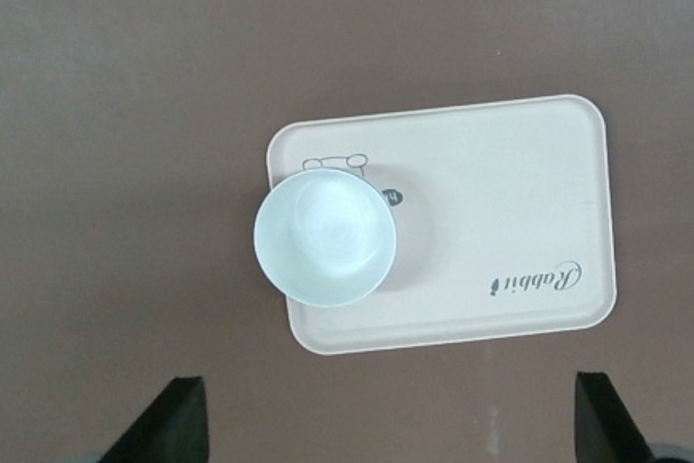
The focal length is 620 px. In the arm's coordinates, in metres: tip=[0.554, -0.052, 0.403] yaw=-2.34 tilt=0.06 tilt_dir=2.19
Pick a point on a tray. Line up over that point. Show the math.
Tray: pixel (497, 188)
Going straight down, the gripper lands at: (426, 156)
Error right in the picture ≈ 0.065 m
Error up in the picture ≈ -0.031 m
Picture right, in the arm's axes = (cos(yaw), sin(yaw)) = (cos(-2.34), sin(-2.34)) = (-0.696, -0.718)
Picture up, in the arm's axes = (-sin(yaw), cos(yaw)) = (0.718, -0.696)
Move = error right · picture right + error up · picture up = 0.065 · (-0.696, -0.718) + (-0.031) · (0.718, -0.696) = (-0.067, -0.025) m
Goal = tip + move = (0.554, -0.052) + (-0.067, -0.025) = (0.487, -0.077) m
Distance to move = √((-0.067)² + (-0.025)²) = 0.072 m
Lined up already (within 0.02 m)? 0.072 ≥ 0.02, so no
